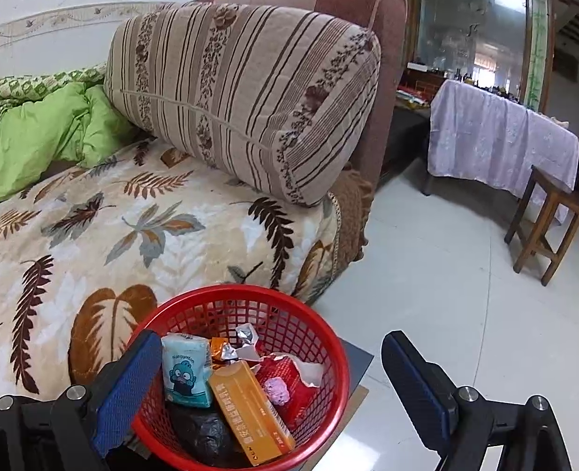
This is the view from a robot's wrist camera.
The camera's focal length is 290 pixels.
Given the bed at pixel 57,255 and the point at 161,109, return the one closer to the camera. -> The bed at pixel 57,255
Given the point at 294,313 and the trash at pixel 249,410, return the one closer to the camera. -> The trash at pixel 249,410
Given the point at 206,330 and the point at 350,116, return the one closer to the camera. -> The point at 206,330
